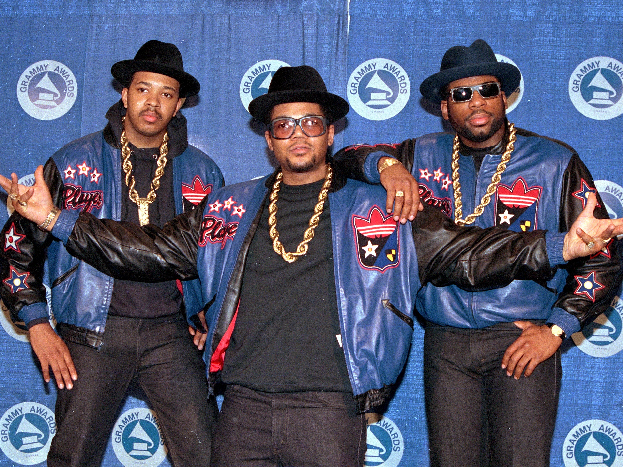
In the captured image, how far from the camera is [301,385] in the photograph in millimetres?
2431

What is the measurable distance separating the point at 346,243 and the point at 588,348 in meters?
2.12

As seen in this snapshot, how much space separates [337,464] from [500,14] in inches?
118

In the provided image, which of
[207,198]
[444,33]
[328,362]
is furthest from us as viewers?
[444,33]

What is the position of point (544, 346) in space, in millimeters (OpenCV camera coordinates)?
(1033, 502, 2702)

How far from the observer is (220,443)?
99.0 inches

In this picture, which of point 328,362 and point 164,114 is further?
point 164,114

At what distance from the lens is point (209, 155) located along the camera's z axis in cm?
414

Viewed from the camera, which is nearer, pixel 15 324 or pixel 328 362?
pixel 328 362

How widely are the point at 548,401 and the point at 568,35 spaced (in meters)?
2.41

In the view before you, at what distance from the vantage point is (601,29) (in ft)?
12.7

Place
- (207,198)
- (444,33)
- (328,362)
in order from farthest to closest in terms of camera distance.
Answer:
(444,33) > (207,198) > (328,362)

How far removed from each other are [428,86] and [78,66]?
7.97ft

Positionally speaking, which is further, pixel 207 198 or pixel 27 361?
pixel 27 361

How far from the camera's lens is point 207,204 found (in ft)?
9.77

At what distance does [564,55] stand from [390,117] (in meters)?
1.17

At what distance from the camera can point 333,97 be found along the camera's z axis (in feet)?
9.17

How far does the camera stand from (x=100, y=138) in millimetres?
3414

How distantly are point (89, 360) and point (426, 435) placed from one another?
83.8 inches

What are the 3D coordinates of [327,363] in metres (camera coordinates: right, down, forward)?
(0.06, 0.52, 2.47)

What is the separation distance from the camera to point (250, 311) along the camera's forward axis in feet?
8.56

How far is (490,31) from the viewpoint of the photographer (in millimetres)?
3932

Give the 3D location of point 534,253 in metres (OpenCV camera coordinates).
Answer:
(0.92, 0.08, 2.53)
